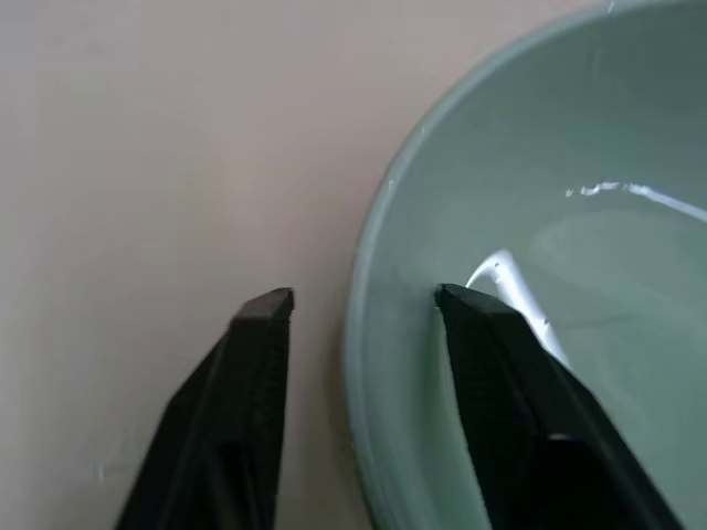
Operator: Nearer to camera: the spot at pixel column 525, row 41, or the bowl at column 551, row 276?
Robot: It's the spot at pixel column 525, row 41.
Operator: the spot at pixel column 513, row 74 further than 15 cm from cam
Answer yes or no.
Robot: No.
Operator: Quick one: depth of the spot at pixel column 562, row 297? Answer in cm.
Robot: 11.4 cm.
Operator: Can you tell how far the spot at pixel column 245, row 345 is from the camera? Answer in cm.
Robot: 7.0 cm from the camera.
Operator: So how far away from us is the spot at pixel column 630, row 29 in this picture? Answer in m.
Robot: 0.088 m or so.
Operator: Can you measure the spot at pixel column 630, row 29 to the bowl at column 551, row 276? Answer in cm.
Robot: About 5.8 cm, straight-line.
